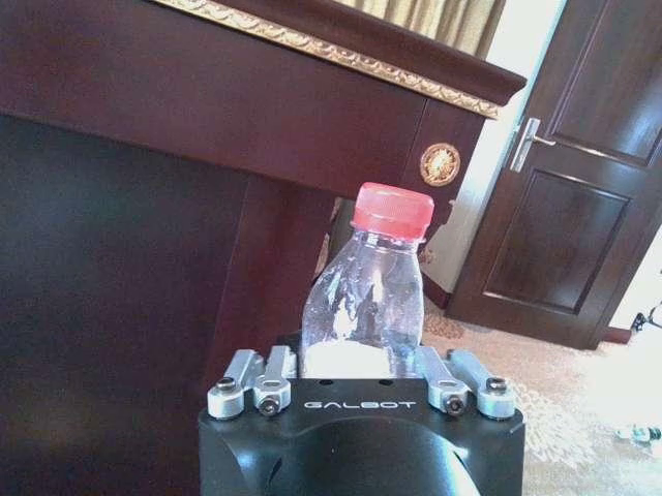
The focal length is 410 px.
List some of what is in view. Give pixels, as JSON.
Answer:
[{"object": "red-capped plastic bottle", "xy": [364, 292]}]

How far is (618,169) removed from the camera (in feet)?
5.53
